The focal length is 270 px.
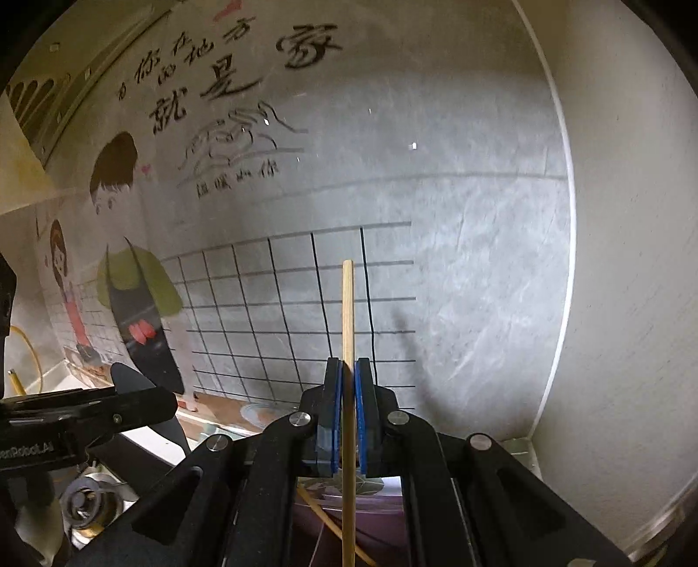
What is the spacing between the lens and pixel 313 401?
0.311 ft

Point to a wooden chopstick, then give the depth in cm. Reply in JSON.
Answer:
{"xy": [347, 314], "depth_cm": 14.4}

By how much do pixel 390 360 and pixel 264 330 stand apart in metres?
0.125

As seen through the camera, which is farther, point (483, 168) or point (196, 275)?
point (196, 275)

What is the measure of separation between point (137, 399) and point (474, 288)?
23.8 centimetres

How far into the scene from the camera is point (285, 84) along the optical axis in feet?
0.552

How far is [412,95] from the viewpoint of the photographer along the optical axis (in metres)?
0.156

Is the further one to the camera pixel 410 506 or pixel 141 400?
pixel 141 400

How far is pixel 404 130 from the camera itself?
0.551ft

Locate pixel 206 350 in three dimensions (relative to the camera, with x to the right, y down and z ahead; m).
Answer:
(-0.172, 0.065, 0.287)

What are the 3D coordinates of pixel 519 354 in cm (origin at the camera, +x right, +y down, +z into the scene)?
(15.8, 5.4, 20.8)

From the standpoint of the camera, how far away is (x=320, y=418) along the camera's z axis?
8.4 centimetres

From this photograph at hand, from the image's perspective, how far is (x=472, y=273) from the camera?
195mm

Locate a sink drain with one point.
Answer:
(87,497)

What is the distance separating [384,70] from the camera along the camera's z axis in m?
0.151

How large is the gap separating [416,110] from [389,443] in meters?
0.207

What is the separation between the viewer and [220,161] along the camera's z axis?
7.99 inches

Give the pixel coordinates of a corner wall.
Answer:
[633, 262]

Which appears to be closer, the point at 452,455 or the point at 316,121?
the point at 452,455

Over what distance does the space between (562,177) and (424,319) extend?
172mm
